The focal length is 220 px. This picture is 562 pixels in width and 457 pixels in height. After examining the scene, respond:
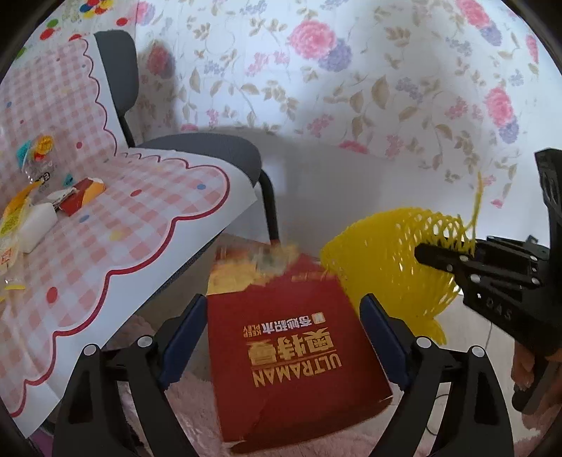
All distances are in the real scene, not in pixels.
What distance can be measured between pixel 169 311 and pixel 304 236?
50.1cm

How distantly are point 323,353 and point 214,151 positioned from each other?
27.6cm

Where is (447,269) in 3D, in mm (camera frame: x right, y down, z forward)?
(120, 22, 123)

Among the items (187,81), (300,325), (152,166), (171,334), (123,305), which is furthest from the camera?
(187,81)

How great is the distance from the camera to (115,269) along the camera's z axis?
0.430 ft

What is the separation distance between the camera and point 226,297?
4.62 inches

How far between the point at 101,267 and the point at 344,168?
0.545m

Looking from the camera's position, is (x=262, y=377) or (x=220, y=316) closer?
(x=262, y=377)

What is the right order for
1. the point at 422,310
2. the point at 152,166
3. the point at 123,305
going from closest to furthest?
the point at 123,305 → the point at 422,310 → the point at 152,166

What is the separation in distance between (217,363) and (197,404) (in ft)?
0.434

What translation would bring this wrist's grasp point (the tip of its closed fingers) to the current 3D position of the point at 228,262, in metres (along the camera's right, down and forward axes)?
(-0.037, -0.020, 0.015)

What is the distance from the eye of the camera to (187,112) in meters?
0.541

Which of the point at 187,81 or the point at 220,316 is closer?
the point at 220,316

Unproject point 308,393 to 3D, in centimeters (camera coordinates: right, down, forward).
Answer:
(1.1, 6.7, 7.7)

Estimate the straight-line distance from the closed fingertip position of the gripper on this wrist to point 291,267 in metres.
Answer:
0.020

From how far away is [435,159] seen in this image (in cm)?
41.8

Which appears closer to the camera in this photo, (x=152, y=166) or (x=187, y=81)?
(x=152, y=166)

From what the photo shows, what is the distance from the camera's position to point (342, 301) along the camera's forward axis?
0.377 ft

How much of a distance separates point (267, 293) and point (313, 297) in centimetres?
2.6

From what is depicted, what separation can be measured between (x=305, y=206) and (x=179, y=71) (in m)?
0.588

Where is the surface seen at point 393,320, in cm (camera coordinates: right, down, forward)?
(5.0, 3.6, 8.3)

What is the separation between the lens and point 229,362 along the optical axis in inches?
3.43

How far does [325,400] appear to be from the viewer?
7.4 centimetres

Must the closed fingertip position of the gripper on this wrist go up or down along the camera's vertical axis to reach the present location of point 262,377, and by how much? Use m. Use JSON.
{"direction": "down", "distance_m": 0.027}

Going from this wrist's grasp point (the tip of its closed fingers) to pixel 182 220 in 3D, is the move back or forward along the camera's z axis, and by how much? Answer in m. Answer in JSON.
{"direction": "forward", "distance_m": 0.048}

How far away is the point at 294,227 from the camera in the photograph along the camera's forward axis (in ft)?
2.354

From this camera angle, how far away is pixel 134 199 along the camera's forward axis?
19.3 centimetres
